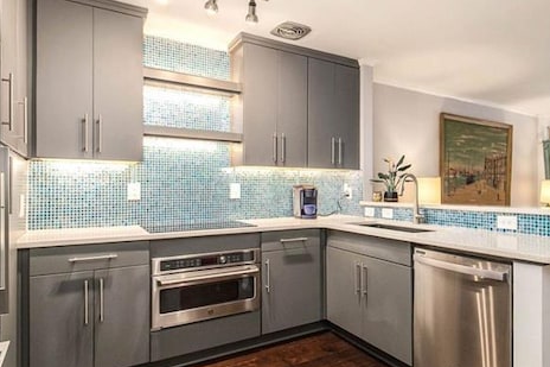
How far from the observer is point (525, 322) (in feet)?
5.16

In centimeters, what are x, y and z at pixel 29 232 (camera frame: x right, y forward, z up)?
(-157, 251, -32)

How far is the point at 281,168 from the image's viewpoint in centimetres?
339

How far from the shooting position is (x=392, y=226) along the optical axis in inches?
118

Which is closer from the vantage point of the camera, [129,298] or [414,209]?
[129,298]

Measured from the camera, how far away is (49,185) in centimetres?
263

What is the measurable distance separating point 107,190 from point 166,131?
0.61 meters

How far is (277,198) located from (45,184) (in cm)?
180

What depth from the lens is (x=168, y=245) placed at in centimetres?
247

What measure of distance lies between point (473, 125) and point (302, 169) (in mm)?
3106

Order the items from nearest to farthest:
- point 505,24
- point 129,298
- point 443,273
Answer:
point 443,273 < point 129,298 < point 505,24

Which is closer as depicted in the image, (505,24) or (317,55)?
(505,24)

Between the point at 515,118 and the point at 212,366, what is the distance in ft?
18.9

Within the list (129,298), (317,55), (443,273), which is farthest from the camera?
(317,55)

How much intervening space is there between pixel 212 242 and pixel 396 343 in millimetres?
1390

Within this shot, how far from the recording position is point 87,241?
2.23 metres

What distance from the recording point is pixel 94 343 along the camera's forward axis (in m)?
2.23

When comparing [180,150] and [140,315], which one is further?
[180,150]

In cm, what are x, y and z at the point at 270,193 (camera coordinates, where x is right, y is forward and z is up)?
(-3, 348, -9)

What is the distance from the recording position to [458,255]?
1889 millimetres

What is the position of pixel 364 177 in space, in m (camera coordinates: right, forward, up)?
(0.91, 3.70, 0.06)

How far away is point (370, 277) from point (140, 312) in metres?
1.52

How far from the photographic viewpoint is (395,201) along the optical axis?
358cm
